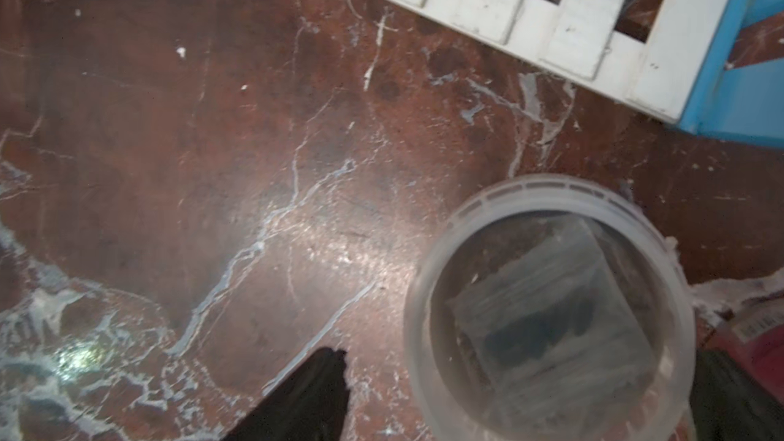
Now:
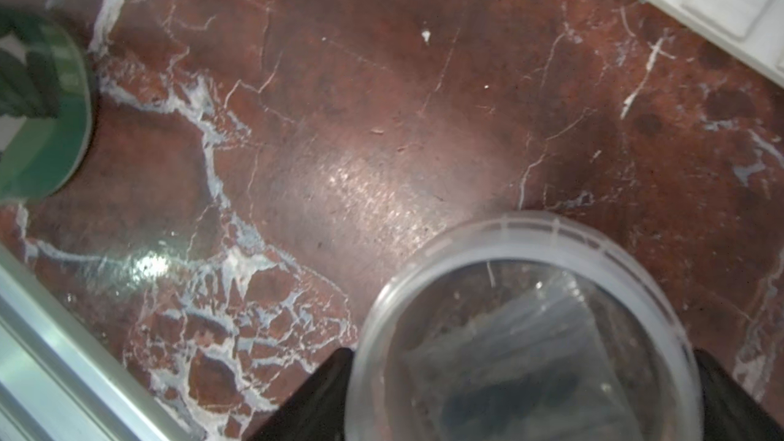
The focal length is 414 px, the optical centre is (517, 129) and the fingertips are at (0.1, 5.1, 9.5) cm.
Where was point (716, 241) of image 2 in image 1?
[459, 175]
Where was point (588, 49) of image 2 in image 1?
[326, 36]
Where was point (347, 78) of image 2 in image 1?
[115, 105]
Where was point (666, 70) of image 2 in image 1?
[393, 42]
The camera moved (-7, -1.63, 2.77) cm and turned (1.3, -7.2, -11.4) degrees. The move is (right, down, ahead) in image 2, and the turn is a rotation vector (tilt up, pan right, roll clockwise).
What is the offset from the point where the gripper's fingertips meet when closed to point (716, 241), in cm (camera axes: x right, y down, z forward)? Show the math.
Match in image 1: (459, 175)
Lens distortion: small
Corrected for the turn = (459, 175) rotated by (-1.3, 7.2, 11.4) degrees = (502, 177)
Disparity in x = 502 - 716 = -214 px
Pixels from centre = 502 - 517 = -15 px
Depth = (focal length × move right - pixels from centre × move ahead) / disparity = (414 × (-7) - (-15) × 2.77) / (-214) = (-2898 - (-41.55)) / (-214) = -2856.45 / (-214) = 13.3 cm
Right of the camera ≈ 6.5 cm
Down from the camera ≈ 3.4 cm
Offset = (right, down, depth) - fingertips = (6.5, 3.4, 13.3) - (0.1, 5.1, 9.5) = (6.4, -1.7, 3.8) cm
Between the fingers? no
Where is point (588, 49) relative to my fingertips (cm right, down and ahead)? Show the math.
Match in image 1: (326, 36)
Lens distortion: small
Corrected for the turn = (326, 36) rotated by (-1.3, 7.2, 11.4) degrees = (406, 21)
Disparity in x = 406 - 588 = -182 px
Pixels from centre = 406 - 517 = -111 px
Depth = (focal length × move right - pixels from centre × move ahead) / disparity = (414 × (-7) - (-111) × 2.77) / (-182) = (-2898 - (-307.47)) / (-182) = -2590.53 / (-182) = 14.2 cm
Right of the camera ≈ 2.5 cm
Down from the camera ≈ -2.6 cm
Offset = (right, down, depth) - fingertips = (2.5, -2.6, 14.2) - (0.1, 5.1, 9.5) = (2.4, -7.7, 4.7) cm
Between the fingers? no
